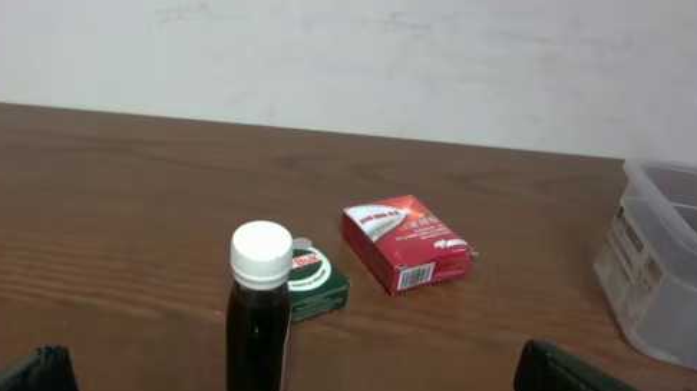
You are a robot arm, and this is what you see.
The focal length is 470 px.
The red box @ (413, 251) lies ahead of the gripper tips, along the gripper axis, by 22.8 cm.
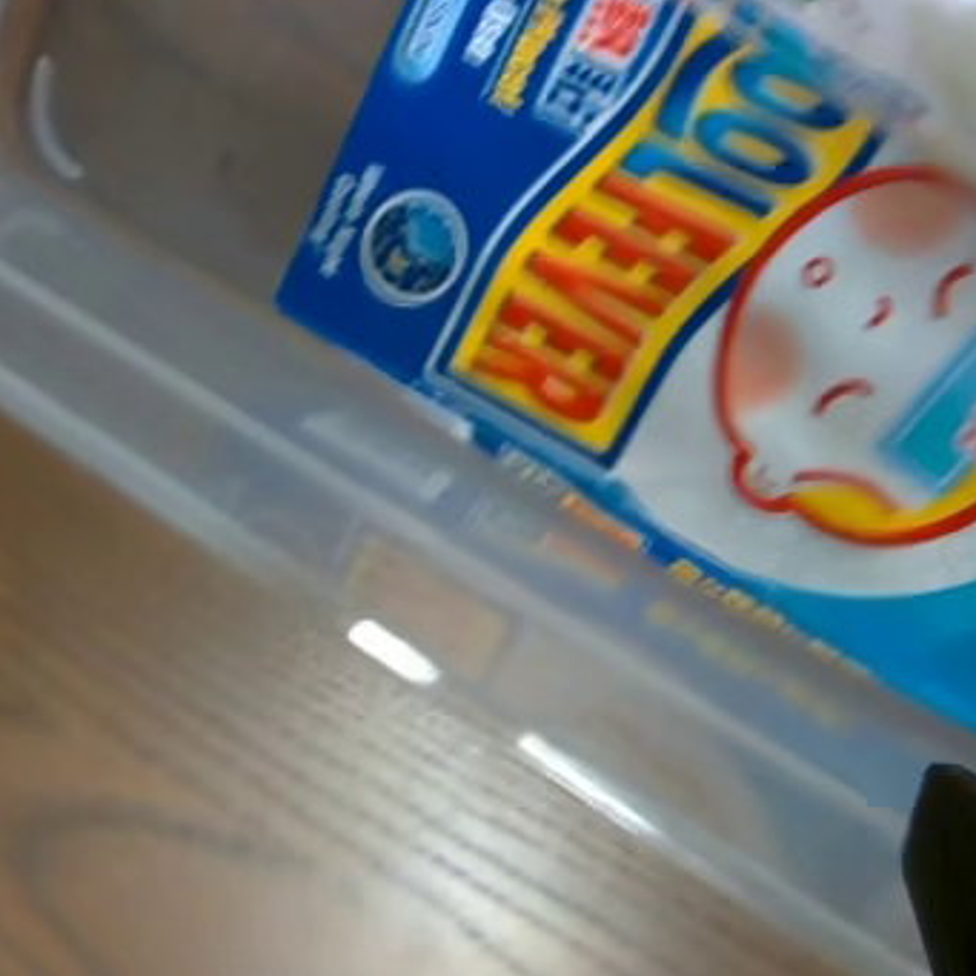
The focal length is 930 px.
The container @ (27, 155) lies ahead of the gripper tips, along the gripper axis, by 18.6 cm.
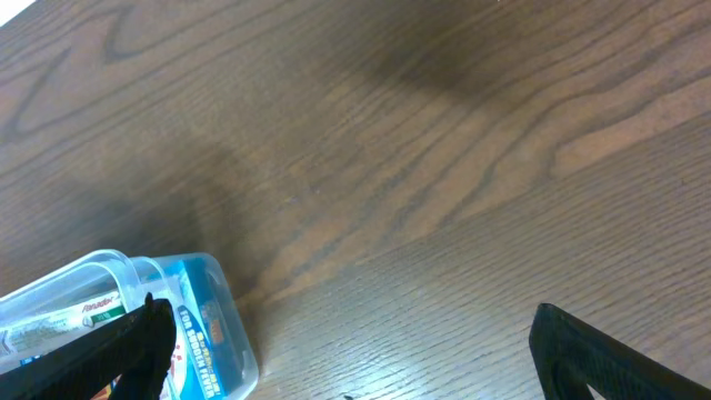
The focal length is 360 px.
The container @ (82, 296) lies ahead of the gripper tips, along the gripper axis, by 10.1 cm.
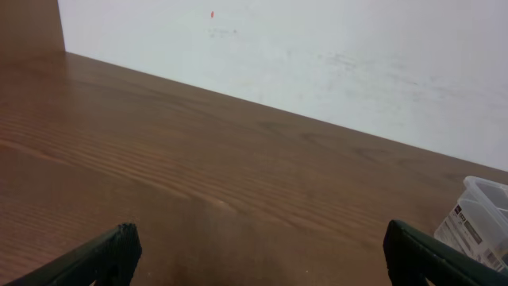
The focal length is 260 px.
The container @ (471, 230) lies ahead of the gripper tips, along the gripper axis, by 15.3 cm.
